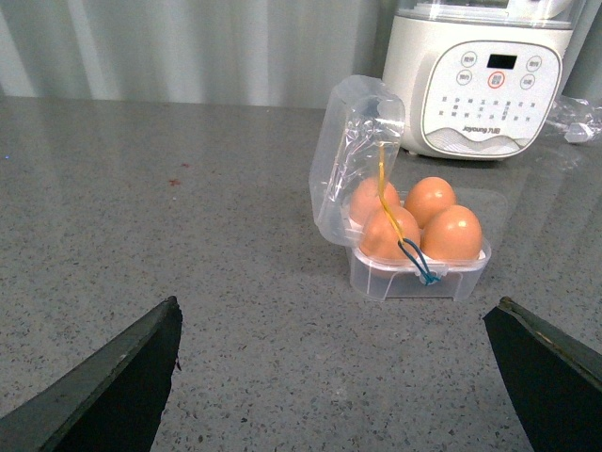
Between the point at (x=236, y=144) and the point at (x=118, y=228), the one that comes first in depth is the point at (x=118, y=228).
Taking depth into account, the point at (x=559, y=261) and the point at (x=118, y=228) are 385 millimeters apart.
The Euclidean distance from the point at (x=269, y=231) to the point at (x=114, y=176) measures 212 millimeters.
